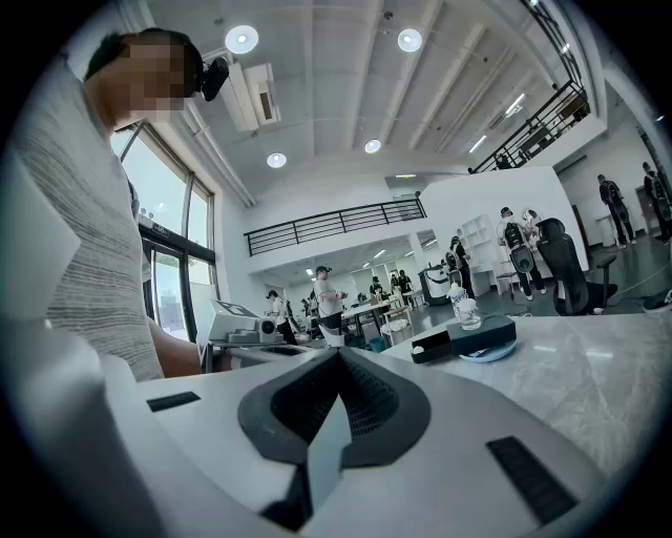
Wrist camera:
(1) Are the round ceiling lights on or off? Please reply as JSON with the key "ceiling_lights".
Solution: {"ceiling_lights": "on"}
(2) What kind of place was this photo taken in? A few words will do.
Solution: A large, high-ceilinged indoor workspace
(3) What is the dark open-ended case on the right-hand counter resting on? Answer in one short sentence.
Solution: The dark case is resting on a pale blue round dish-like object.
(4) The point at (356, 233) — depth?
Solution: approximately 4.65 meters
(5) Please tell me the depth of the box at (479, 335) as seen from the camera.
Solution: approximately 0.42 meters
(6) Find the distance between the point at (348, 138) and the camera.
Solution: approximately 4.23 meters
